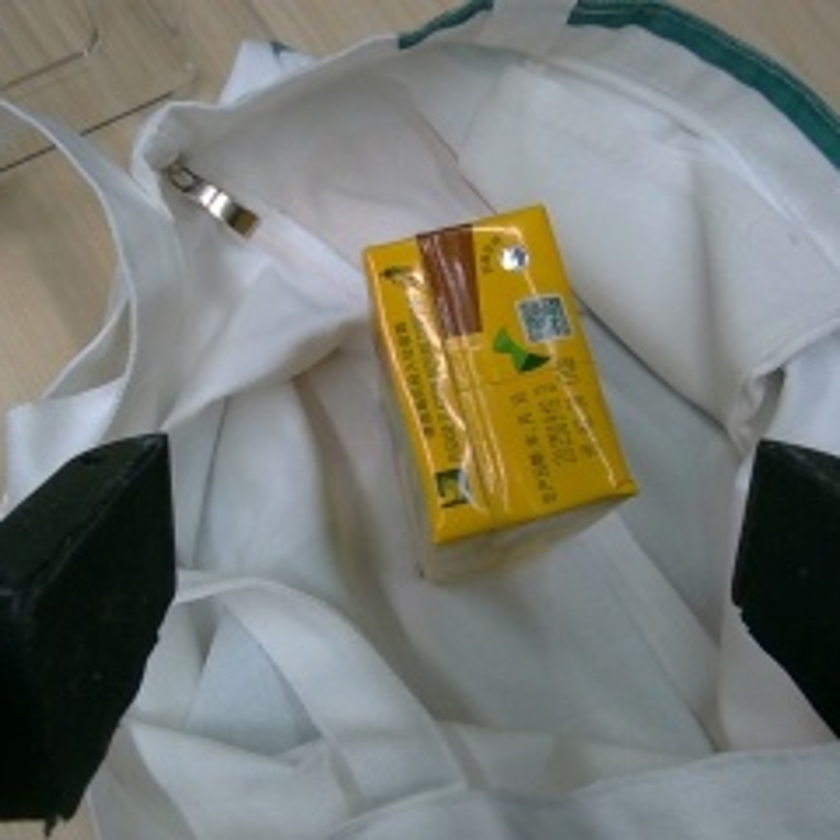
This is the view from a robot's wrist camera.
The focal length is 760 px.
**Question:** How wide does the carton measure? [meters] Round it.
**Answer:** 0.04

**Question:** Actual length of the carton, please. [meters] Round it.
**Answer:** 0.06

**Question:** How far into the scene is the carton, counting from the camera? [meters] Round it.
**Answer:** 0.15

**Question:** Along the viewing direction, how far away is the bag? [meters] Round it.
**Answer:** 0.22

